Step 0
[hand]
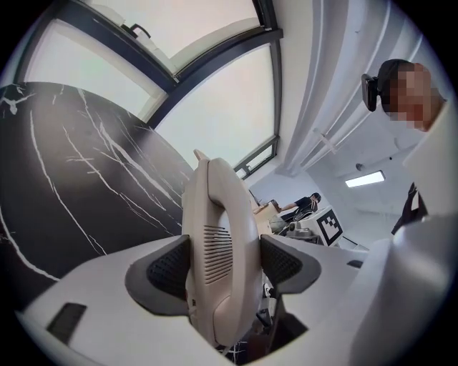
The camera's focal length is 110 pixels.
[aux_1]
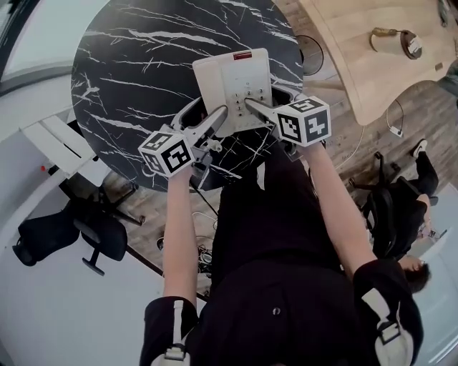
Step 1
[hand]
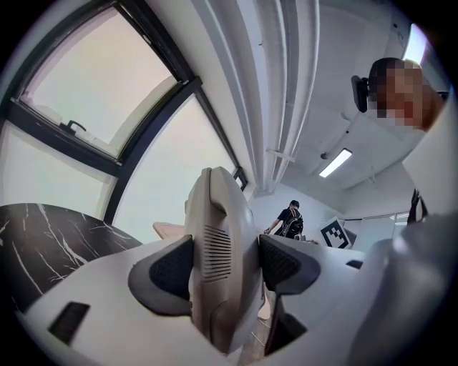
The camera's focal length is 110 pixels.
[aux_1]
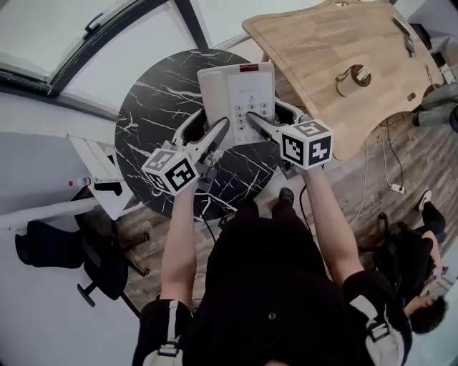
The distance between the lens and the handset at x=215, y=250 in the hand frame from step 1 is ten centimetres.
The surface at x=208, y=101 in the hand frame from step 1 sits eighty-eight centimetres from the camera.
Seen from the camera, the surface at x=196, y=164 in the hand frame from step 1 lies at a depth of one hundred twenty-two centimetres.
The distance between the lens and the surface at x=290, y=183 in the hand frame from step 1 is three hundred forty-nine centimetres.
